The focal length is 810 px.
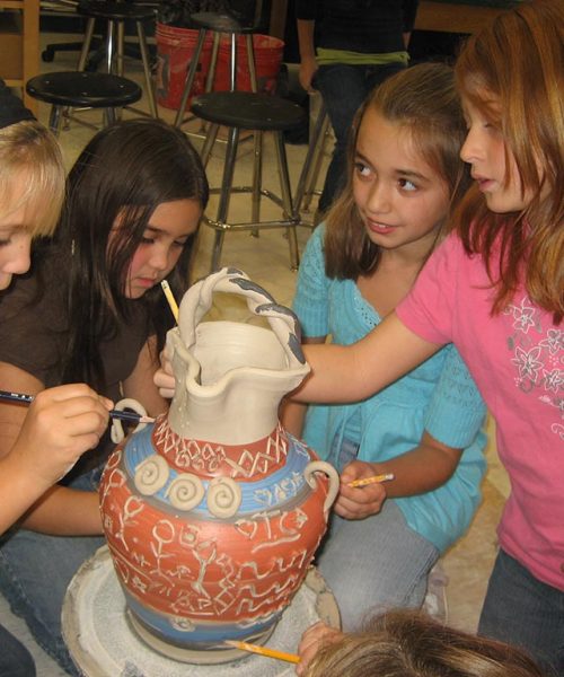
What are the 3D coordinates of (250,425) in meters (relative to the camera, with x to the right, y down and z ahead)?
(-0.03, 0.09, 0.84)

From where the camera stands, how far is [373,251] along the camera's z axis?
144 cm

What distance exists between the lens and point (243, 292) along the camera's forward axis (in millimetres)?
873

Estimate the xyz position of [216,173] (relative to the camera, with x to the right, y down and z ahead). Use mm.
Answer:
(-298, -747, 3652)

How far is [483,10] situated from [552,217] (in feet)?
10.8

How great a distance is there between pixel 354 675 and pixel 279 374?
0.29 m

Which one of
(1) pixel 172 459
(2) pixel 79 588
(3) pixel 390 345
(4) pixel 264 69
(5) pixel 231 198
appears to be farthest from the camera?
(4) pixel 264 69

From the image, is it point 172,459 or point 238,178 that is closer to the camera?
point 172,459

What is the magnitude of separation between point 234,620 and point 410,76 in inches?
35.2

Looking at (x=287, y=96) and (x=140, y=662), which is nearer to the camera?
(x=140, y=662)

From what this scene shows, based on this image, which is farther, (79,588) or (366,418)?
(366,418)

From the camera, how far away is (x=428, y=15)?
3811 millimetres

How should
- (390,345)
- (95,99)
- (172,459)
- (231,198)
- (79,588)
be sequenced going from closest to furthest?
1. (172,459)
2. (79,588)
3. (390,345)
4. (95,99)
5. (231,198)

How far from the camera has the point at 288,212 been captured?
2938 millimetres

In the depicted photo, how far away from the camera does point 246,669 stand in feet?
3.12

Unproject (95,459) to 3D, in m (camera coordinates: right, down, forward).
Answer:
(-0.33, 0.22, 1.44)

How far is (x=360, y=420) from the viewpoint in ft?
4.78

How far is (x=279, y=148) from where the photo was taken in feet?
8.99

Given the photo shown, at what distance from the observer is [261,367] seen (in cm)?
87

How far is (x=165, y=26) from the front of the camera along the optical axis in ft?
13.9

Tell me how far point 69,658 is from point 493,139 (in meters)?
1.00

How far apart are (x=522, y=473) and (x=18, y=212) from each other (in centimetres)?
79

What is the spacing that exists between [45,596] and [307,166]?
212cm
